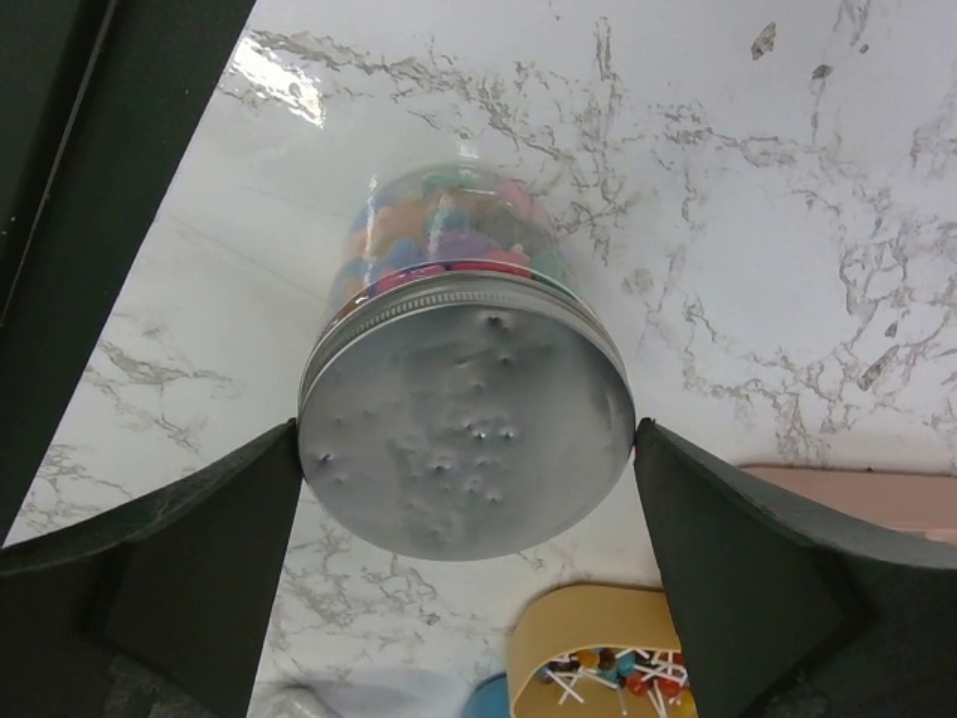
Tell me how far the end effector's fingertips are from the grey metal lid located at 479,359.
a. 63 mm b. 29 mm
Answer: b
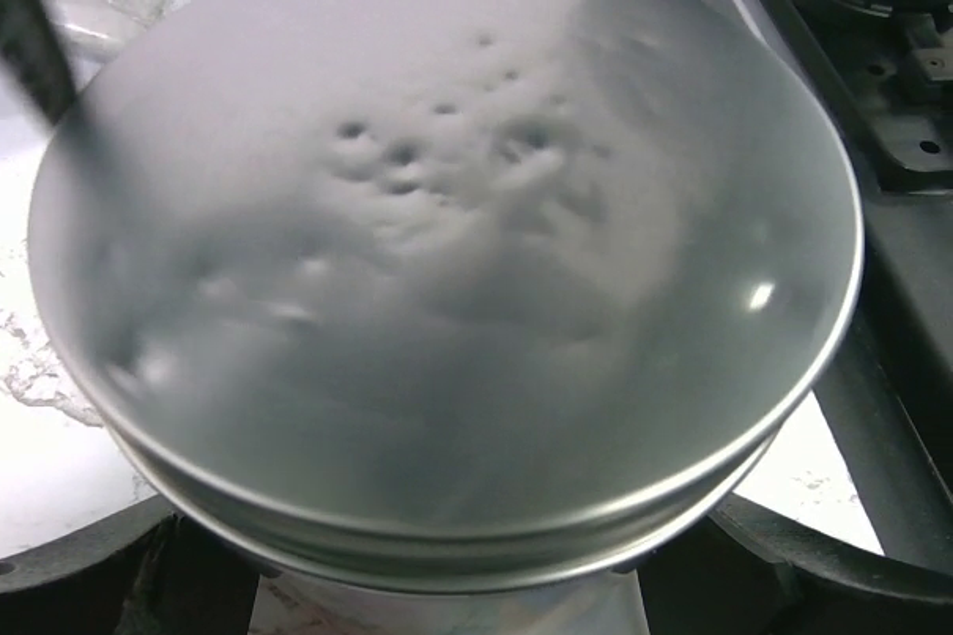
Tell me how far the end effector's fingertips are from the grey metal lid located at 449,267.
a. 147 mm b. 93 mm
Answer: b
